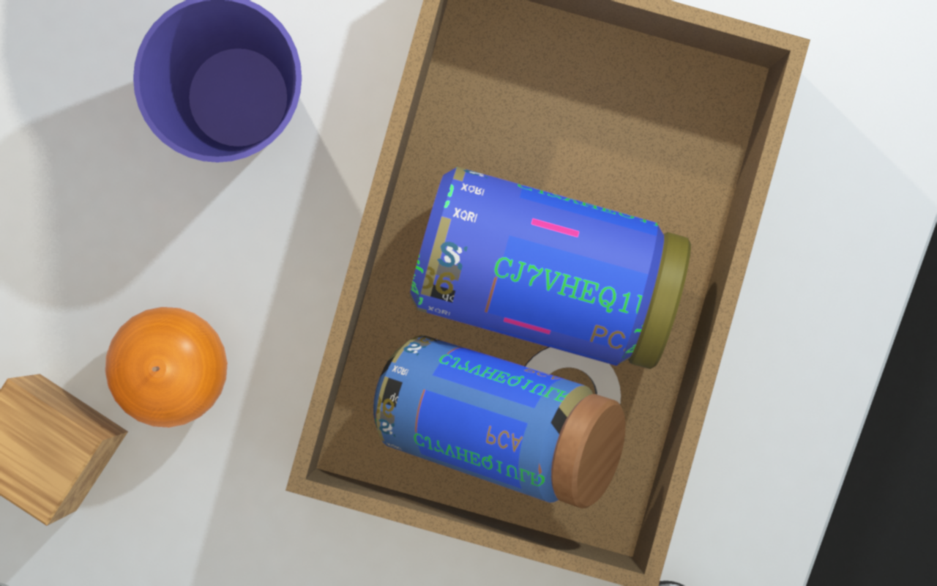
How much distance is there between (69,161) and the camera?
42.06 inches

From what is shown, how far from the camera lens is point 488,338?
41.91 inches

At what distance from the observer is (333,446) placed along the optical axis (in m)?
1.064

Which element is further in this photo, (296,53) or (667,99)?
(667,99)

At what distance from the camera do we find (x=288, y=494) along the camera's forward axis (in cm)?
106.6

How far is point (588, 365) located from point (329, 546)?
17.7 cm

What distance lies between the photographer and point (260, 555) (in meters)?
1.066

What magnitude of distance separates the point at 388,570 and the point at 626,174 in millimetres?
258

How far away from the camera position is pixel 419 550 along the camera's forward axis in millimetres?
1066

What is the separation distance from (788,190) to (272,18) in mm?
305

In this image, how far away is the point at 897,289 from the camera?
42.04 inches

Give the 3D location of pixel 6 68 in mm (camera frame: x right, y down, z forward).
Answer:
(-259, -126, 1069)

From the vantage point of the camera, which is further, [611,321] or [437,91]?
[437,91]

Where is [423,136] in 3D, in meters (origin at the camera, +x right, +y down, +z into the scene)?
(-0.025, -0.087, 1.066)

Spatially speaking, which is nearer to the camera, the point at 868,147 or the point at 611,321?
the point at 611,321

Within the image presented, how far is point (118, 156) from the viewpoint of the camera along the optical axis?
106.8 cm

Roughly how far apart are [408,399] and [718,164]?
0.223m
